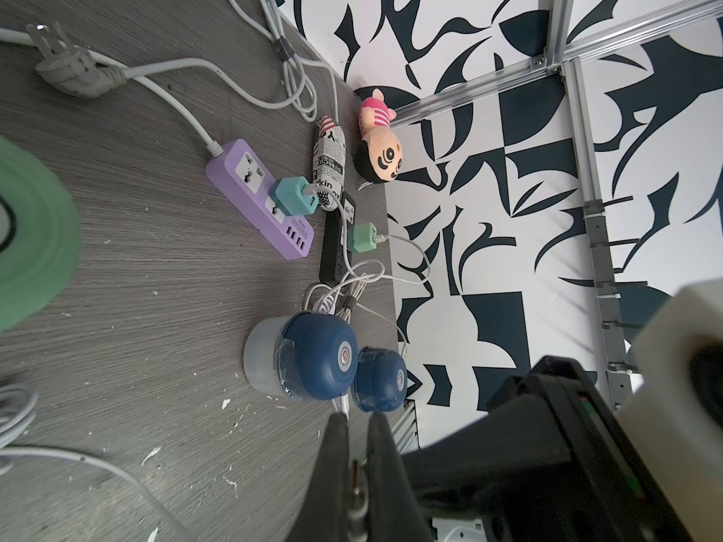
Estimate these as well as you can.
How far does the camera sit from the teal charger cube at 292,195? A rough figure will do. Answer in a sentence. In camera coordinates, the teal charger cube at 292,195 has a depth of 34 centimetres.
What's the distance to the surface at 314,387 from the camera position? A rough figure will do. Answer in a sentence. The surface at 314,387 appears at a camera distance of 30 centimetres.
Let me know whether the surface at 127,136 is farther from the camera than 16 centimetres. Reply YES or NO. YES.
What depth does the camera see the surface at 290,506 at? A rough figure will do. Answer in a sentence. Relative to the camera, the surface at 290,506 sits at a depth of 39 centimetres.
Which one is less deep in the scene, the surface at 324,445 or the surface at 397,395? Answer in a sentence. Out of the surface at 324,445 and the surface at 397,395, closest to the camera is the surface at 324,445.
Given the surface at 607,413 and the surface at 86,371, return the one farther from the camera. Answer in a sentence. Given the surface at 607,413 and the surface at 86,371, the farther one from the lens is the surface at 86,371.
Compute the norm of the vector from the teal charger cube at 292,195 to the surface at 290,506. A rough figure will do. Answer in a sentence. Measured point to point, the teal charger cube at 292,195 and the surface at 290,506 are 37 centimetres apart.
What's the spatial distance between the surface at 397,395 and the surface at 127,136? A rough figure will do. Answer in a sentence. Going straight from the surface at 397,395 to the surface at 127,136 covers 42 centimetres.
